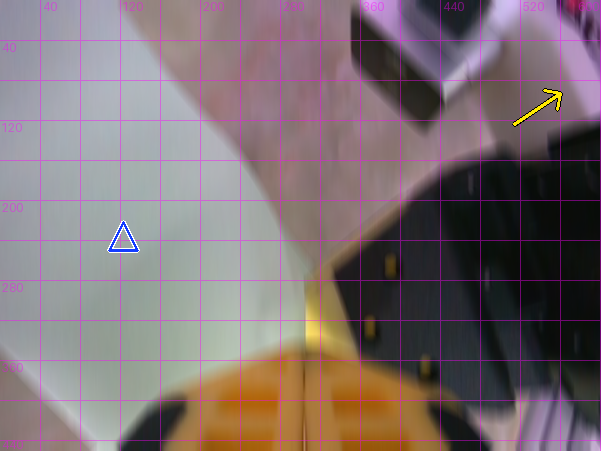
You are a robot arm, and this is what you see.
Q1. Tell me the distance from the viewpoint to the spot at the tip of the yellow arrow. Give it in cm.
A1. 9.2 cm

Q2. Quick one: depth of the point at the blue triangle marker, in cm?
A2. 12.6 cm

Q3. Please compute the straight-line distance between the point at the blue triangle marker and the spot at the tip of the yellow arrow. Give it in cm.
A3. 13.6 cm

